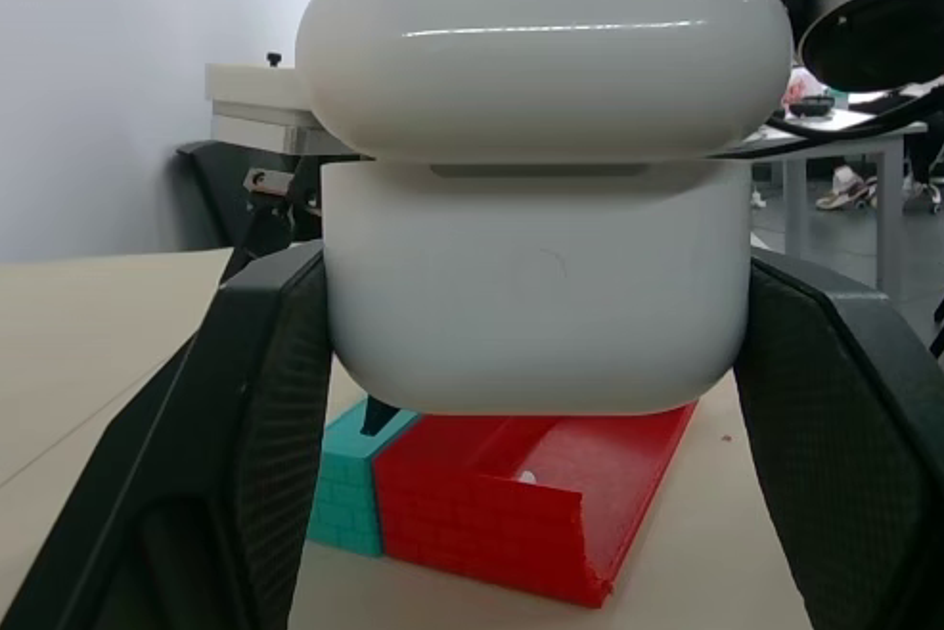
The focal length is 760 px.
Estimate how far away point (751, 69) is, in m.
0.074
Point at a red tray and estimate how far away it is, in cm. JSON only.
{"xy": [552, 537], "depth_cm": 23.2}
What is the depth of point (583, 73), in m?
0.073
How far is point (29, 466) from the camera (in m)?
0.382
